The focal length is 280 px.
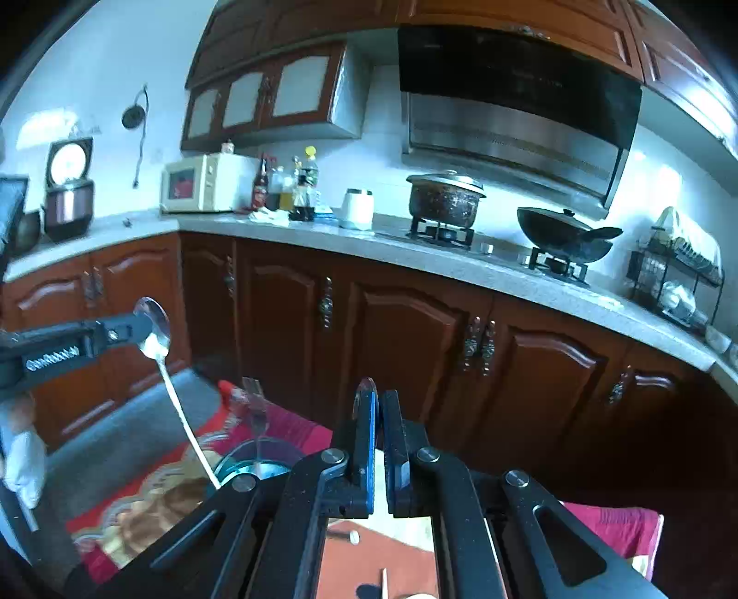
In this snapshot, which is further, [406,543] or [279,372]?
[279,372]

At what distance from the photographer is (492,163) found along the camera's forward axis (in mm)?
890

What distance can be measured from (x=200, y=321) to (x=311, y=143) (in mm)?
995

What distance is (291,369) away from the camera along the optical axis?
0.938 metres

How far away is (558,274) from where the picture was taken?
26.87 inches

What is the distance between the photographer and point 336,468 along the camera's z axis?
0.074m

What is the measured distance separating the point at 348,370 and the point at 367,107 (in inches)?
45.42

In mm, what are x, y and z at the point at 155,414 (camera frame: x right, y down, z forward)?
(-979, 394, 971)

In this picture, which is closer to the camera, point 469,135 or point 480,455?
point 480,455

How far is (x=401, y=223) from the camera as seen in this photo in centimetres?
113.7

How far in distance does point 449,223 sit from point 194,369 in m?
1.347

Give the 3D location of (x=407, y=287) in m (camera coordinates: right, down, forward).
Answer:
(0.087, -0.095, 0.680)

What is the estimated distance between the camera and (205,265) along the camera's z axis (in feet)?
3.075

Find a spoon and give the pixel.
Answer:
(156, 330)

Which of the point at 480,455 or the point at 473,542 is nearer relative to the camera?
the point at 473,542

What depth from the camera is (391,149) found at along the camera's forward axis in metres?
1.065

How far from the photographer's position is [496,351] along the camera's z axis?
64.6 cm

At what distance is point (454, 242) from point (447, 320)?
317 millimetres
